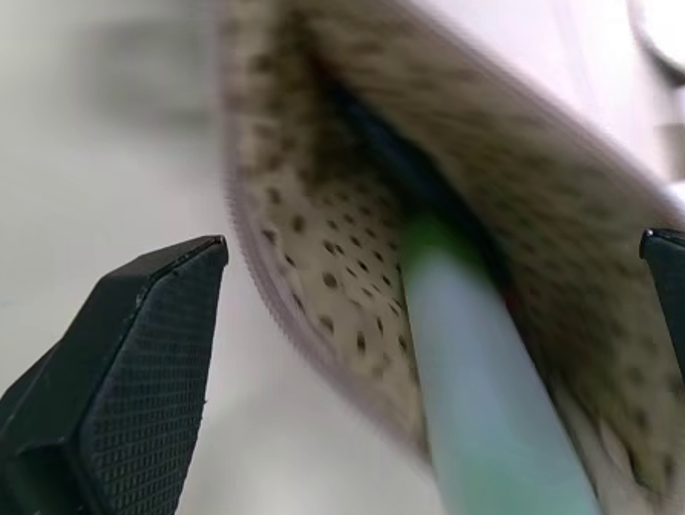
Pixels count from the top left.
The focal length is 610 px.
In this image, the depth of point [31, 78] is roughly 16.1 cm.
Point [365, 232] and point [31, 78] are 9.9 cm apart.
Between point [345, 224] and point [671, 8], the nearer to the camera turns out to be point [345, 224].
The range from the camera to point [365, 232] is 17.9 cm.
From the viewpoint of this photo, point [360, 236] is 17.6 cm away.
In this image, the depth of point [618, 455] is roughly 12.0 cm.
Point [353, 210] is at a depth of 18.1 cm.
